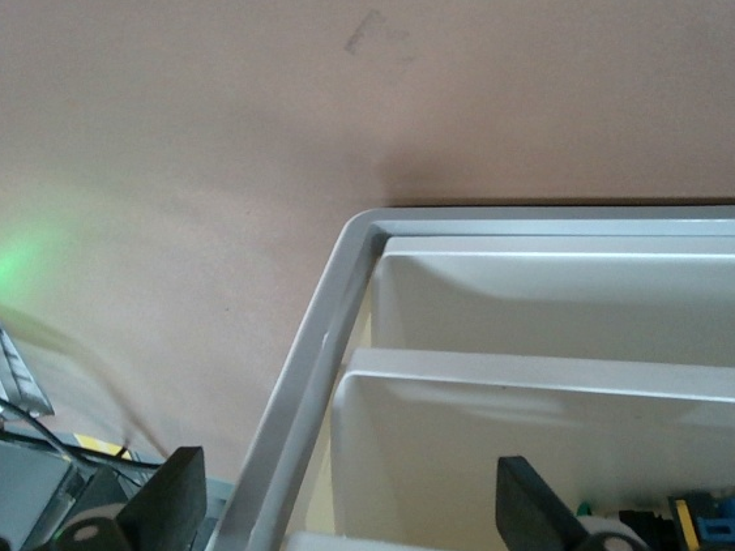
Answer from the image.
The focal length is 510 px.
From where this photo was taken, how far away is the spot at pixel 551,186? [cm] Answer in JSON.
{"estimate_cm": 21.8}
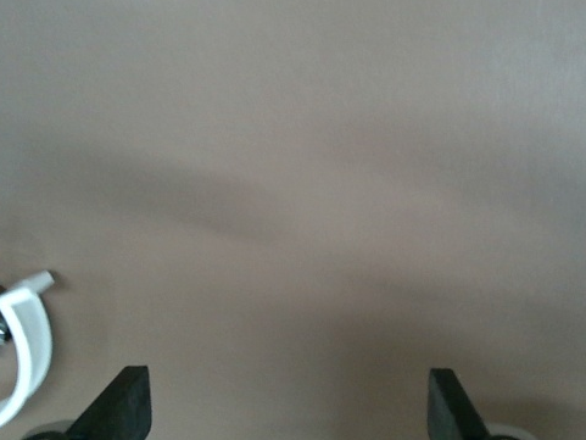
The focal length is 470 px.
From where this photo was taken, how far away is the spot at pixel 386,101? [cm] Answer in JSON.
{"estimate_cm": 26.4}
